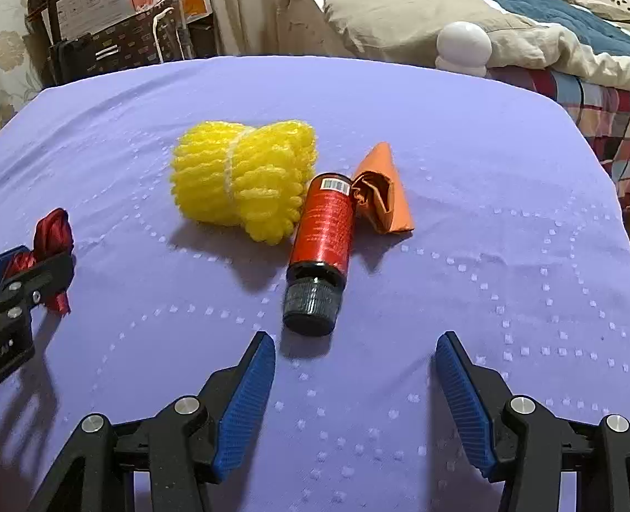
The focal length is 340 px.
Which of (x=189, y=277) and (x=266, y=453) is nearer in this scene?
(x=266, y=453)

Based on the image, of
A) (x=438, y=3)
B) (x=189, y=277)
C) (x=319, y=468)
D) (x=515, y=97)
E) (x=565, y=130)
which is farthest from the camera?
(x=438, y=3)

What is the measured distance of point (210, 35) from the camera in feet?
4.886

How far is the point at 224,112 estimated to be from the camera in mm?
248

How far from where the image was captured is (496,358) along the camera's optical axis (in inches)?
4.42

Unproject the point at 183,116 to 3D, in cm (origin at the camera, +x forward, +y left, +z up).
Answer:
(25.3, 11.3, 11.4)

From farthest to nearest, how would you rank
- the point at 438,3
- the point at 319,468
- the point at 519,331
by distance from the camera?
the point at 438,3
the point at 519,331
the point at 319,468

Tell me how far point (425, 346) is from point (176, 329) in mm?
101

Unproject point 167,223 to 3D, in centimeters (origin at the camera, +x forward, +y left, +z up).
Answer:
(17.5, 8.2, 1.8)

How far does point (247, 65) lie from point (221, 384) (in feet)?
1.080

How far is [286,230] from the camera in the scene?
0.139 metres

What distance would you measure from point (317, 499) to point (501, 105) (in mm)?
294

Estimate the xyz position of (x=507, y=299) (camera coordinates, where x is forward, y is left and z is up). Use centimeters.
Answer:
(12.7, -8.1, -1.9)

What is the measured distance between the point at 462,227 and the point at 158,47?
1.148m

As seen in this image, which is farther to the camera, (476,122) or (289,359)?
(476,122)

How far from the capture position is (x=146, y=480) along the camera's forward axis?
0.312 feet

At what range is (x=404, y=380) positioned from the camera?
11.3 centimetres

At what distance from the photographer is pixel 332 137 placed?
0.211m

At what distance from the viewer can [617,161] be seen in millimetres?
493

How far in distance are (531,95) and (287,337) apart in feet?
1.015

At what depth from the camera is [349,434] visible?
103mm

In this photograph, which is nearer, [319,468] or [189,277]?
[319,468]

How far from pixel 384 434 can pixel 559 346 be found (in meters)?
0.080
